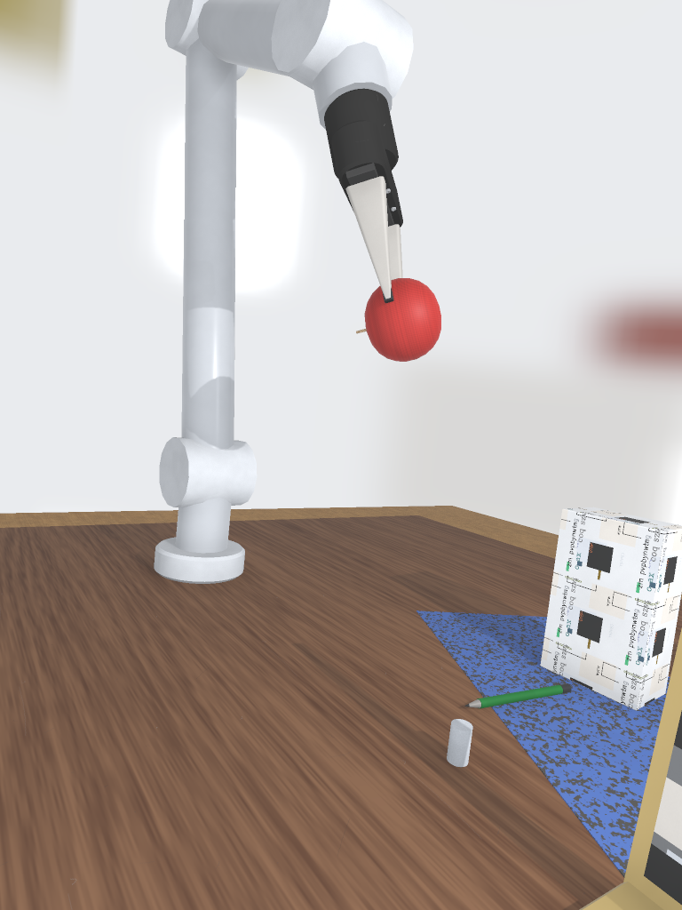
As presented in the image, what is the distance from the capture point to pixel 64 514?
4.29 m

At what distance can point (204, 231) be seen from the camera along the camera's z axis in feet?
2.49

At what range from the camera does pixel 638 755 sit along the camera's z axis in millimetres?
446

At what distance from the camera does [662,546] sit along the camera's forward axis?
506 millimetres

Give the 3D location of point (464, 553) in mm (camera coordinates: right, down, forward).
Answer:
(232, 184, 1068)

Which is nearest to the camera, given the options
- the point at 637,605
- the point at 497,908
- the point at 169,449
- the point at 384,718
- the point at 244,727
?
the point at 497,908

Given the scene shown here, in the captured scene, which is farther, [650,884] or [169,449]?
[169,449]

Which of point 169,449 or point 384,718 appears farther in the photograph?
point 169,449

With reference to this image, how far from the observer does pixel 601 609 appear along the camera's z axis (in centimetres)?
54.6

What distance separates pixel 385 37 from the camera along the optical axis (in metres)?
0.52

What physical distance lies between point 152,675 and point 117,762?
0.387ft

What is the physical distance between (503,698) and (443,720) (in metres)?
0.07

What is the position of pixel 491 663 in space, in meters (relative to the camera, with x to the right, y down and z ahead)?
(0.156, 0.215, 0.588)

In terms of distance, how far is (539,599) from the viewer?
2.720 ft

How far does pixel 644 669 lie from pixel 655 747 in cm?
24.2

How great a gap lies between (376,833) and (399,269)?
0.46 meters

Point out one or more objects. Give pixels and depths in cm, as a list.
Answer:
- box [614,603]: 53.6 cm

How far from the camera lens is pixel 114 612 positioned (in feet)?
2.02
